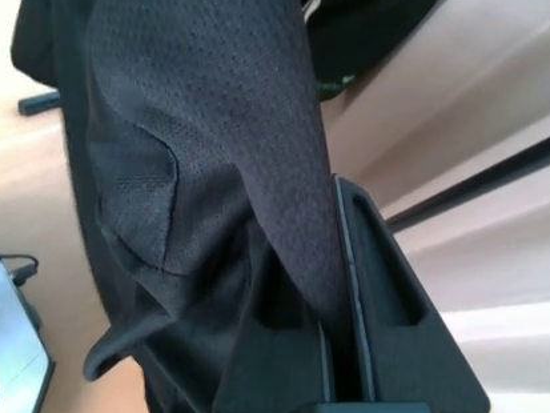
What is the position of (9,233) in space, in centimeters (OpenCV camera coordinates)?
(-63.9, 6.6, 105.2)

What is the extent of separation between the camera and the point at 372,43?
1.960 feet

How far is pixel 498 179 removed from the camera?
35.1 cm

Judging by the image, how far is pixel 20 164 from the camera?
3.652 ft

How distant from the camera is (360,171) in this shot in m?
0.899

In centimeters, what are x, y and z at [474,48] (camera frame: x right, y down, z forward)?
(26.9, -21.3, 56.8)

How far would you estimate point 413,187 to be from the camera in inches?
30.18

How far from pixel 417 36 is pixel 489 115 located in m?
0.152

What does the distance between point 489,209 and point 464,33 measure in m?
0.285

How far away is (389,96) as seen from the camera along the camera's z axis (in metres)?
0.710

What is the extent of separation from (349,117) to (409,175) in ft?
0.504

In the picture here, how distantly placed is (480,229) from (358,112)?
29.3 cm

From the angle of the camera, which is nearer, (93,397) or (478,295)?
(478,295)

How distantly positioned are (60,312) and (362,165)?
0.794 meters

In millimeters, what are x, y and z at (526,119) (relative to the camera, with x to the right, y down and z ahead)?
(338, -117, 561)

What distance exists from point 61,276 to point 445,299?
0.894m

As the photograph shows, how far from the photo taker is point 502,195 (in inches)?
25.95

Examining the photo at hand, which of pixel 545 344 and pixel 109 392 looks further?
pixel 109 392

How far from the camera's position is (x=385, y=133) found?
0.778 metres

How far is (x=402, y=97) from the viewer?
2.283 feet

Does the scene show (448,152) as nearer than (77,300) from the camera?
Yes
